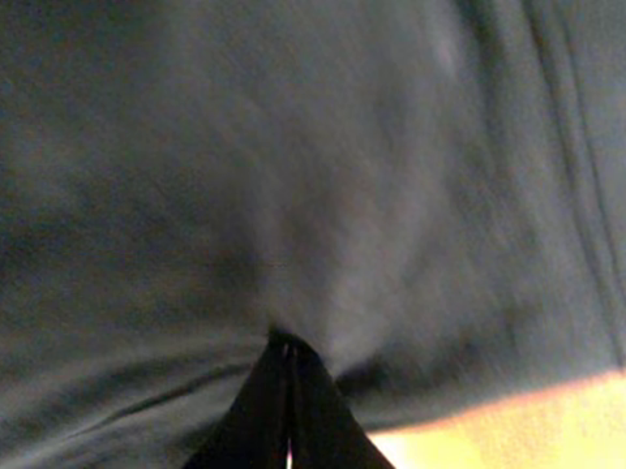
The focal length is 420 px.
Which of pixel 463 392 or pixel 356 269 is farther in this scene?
pixel 463 392

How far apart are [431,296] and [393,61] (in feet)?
0.161

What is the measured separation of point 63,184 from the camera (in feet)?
0.221

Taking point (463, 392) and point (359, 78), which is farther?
point (463, 392)

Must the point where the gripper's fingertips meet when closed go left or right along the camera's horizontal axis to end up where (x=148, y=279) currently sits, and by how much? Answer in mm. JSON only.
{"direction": "left", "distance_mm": 26}

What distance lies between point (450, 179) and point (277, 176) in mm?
30

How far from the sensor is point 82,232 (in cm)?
7.3

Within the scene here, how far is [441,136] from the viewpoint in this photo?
2.75 inches

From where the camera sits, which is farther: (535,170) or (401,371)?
(401,371)

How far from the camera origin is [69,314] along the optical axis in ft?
0.271

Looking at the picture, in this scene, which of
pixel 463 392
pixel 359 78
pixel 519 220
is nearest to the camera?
pixel 359 78

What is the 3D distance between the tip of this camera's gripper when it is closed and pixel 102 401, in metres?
0.045

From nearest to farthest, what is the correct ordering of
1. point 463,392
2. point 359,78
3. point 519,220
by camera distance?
point 359,78 < point 519,220 < point 463,392

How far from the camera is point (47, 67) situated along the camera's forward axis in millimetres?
57

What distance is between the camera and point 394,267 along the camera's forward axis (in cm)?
8.4

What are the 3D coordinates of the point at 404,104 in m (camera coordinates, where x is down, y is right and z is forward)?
(-0.020, 0.014, 0.065)

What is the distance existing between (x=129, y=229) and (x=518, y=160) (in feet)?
0.228

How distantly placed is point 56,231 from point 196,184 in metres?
0.027

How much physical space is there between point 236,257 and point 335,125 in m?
0.030

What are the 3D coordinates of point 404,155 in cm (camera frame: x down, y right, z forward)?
(-1.3, 1.5, 7.1)

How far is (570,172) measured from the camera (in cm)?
7.8

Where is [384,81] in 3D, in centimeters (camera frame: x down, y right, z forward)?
(-2.3, 1.0, 6.3)

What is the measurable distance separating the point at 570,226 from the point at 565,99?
27mm

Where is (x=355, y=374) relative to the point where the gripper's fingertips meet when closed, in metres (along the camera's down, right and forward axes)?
(-0.002, 0.016, 0.005)

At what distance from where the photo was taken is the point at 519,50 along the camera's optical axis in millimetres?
63

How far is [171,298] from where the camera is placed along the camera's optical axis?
0.270 ft
